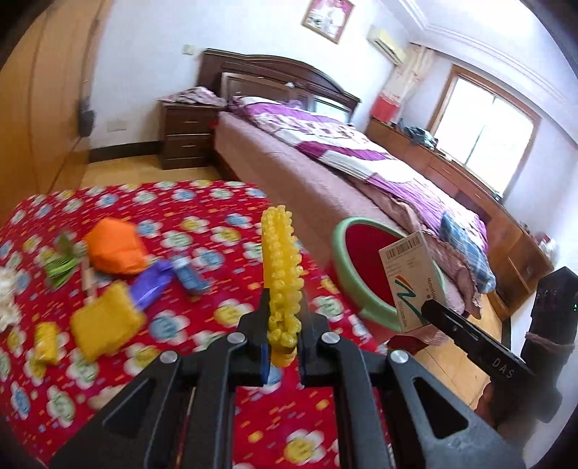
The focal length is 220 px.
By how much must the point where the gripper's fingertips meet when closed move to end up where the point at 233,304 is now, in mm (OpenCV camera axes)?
(-59, 39, 105)

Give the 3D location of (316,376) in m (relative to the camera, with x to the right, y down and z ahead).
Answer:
(0.010, 0.045, 0.062)

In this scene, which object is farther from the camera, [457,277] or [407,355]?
[457,277]

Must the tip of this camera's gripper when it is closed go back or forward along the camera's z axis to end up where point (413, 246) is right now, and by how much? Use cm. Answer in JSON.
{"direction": "forward", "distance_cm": 5.7}

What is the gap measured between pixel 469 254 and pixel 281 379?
76.3 cm

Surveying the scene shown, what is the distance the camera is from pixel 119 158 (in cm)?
138.4

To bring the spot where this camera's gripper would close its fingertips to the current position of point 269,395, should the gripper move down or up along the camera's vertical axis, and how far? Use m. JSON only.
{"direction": "down", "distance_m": 0.111}

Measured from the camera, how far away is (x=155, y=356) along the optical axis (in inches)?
6.27

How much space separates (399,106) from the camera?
258.6 centimetres

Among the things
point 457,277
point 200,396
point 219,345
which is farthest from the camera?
point 457,277

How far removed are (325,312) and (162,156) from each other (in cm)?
166.4

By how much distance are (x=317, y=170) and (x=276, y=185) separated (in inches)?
8.25

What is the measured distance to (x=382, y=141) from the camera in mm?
2868

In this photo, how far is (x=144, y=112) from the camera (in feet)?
4.269

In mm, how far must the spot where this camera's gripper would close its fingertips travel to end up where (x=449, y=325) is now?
136

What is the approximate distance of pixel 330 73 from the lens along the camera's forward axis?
201.4 cm

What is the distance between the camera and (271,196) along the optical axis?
3.626ft

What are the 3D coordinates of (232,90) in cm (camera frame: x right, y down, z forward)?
(-44.5, -123.5, 150.9)

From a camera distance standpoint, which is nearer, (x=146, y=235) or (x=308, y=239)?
(x=146, y=235)

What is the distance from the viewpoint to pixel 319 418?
157mm

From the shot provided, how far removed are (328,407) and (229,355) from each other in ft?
0.570

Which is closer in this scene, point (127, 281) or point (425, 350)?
point (127, 281)

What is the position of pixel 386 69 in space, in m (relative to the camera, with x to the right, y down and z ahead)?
(1.498, -2.531, 2.328)

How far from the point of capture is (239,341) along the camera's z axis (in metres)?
0.073

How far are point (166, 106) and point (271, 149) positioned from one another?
860mm

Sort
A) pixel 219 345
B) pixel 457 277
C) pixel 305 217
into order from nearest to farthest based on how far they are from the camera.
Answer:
pixel 219 345
pixel 457 277
pixel 305 217

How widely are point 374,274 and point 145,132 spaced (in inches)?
75.98
